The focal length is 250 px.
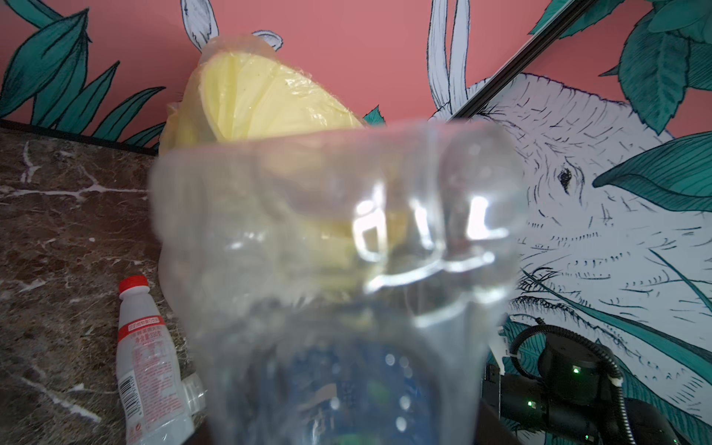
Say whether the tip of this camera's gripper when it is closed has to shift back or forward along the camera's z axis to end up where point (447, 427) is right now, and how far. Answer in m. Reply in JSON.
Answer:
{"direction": "back", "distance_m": 0.027}

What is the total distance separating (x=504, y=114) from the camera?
0.72 metres

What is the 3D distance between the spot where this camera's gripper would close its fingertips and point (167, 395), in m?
0.29

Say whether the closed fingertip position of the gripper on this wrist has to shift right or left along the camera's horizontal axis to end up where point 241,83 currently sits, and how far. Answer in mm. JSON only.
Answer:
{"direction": "left", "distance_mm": 128}

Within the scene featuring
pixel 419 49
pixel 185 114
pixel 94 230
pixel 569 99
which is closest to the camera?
pixel 185 114

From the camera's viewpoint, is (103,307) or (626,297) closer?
(103,307)

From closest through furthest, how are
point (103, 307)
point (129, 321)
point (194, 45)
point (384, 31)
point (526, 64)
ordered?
point (129, 321) < point (103, 307) < point (194, 45) < point (384, 31) < point (526, 64)

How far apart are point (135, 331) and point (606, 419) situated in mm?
556

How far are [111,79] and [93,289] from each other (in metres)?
0.30

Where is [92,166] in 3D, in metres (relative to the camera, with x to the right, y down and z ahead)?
(-0.408, -0.073, 0.396)

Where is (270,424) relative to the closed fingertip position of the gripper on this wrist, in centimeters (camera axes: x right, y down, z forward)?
(-2.1, 0.1, -2.9)

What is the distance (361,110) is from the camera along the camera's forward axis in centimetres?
64.5

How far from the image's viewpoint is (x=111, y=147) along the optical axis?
1.415 ft

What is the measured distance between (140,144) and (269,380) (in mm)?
589

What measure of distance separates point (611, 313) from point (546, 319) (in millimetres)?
122

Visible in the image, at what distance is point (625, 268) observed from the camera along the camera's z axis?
0.54m

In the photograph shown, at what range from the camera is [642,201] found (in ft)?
1.74

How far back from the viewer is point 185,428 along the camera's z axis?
0.26 meters

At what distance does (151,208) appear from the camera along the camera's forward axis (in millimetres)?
418

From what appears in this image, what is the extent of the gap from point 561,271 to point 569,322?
114 mm

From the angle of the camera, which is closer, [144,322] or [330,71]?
[144,322]

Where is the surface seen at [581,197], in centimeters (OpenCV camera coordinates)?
(55.7, -4.2, 59.8)

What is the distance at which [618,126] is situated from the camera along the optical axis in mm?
562

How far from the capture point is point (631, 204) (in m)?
0.54

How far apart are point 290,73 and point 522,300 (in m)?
0.74

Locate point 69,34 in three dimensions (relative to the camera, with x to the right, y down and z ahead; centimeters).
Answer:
(-37.8, -23.0, 33.6)

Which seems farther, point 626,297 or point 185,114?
point 626,297
